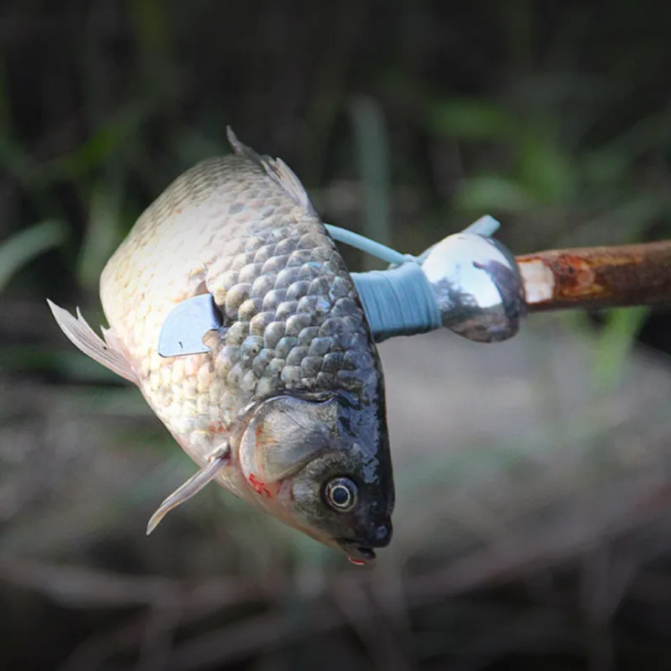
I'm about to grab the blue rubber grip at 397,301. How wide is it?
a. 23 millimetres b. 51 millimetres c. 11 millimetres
a. 23 millimetres
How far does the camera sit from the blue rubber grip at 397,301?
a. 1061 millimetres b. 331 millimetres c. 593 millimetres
b. 331 millimetres
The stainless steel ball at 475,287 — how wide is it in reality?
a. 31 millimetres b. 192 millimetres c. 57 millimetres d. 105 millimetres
a. 31 millimetres
